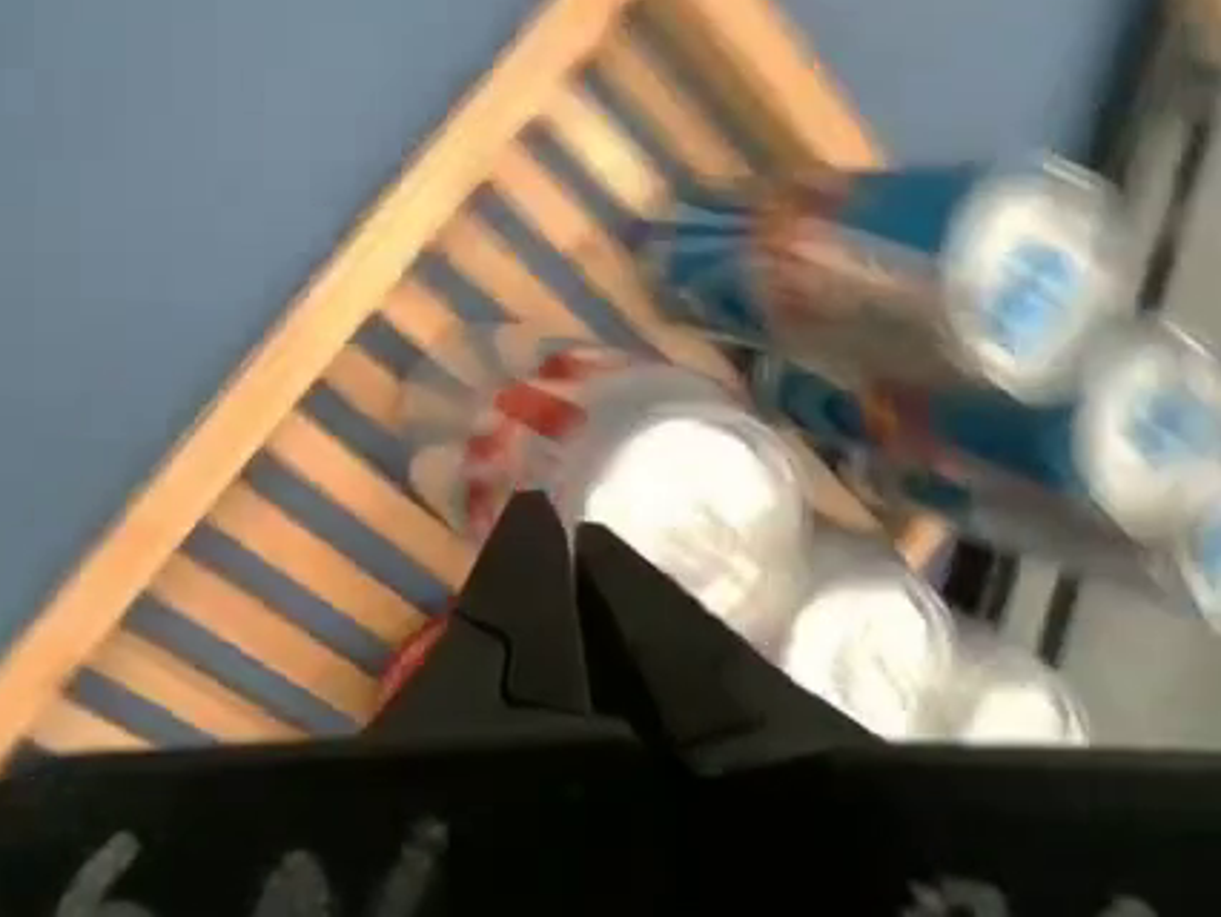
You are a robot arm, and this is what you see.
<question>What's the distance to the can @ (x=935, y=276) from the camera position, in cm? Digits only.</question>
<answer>19.6</answer>
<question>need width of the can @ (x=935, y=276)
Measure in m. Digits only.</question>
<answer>0.049</answer>
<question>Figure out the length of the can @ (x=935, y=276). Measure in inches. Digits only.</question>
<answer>4.9</answer>
